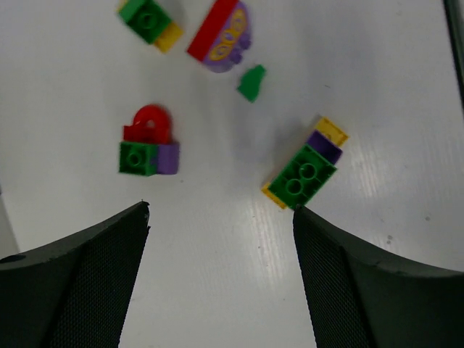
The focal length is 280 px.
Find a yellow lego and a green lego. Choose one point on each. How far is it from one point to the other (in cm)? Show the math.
Yellow lego: at (326, 126), depth ≈ 27.6 cm
Green lego: at (307, 173), depth ≈ 22.6 cm
Gap in the image plane ≈ 5.7 cm
Depth gap = 27.6 − 22.6 = 5.0 cm
Straight-line distance = √(gap in the image plane² + depth gap²) = √(5.7² + 5.0²) = 7.6 cm
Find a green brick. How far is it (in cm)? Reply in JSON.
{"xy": [142, 14], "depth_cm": 24.1}
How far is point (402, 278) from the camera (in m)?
0.056
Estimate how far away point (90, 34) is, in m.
0.313
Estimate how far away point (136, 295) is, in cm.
34.5
